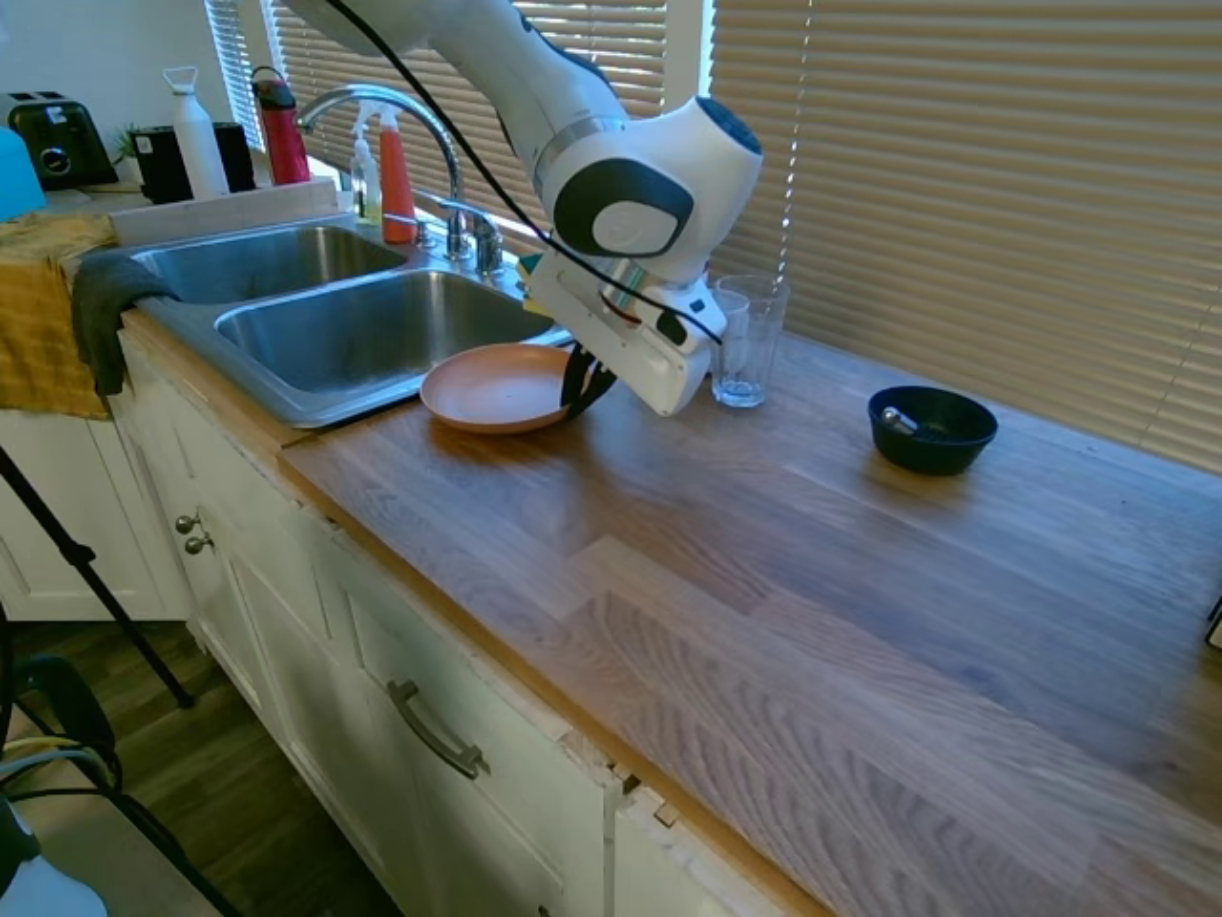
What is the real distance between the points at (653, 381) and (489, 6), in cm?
32.6
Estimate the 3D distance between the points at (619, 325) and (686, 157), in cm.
18.4
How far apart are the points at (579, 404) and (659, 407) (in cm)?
10.3
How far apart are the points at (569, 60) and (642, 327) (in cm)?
22.3
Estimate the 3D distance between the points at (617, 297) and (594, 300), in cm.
5.6
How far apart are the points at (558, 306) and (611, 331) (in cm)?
6.4
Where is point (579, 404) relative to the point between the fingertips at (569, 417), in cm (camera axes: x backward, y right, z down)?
3.1, 1.2, -1.2
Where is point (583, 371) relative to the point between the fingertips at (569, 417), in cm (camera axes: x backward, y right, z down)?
5.2, 1.6, -4.3
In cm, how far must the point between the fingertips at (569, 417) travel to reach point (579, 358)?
8.0
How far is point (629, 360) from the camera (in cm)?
70.8
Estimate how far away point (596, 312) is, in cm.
70.9
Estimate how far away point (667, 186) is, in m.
0.548
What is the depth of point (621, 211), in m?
0.543
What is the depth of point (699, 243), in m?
0.612
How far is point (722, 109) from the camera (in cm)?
56.0
